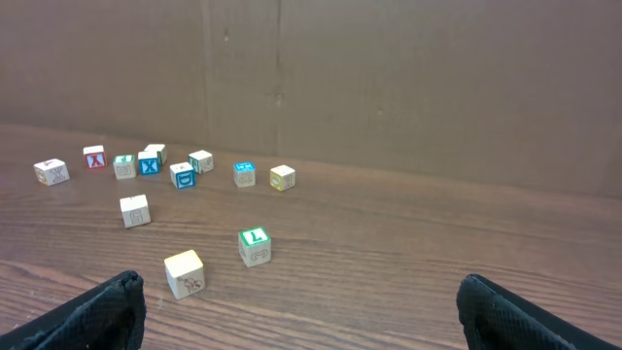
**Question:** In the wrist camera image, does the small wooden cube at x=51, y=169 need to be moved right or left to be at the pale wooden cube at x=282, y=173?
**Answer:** Right

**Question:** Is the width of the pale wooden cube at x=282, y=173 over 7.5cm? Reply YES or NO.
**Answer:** NO

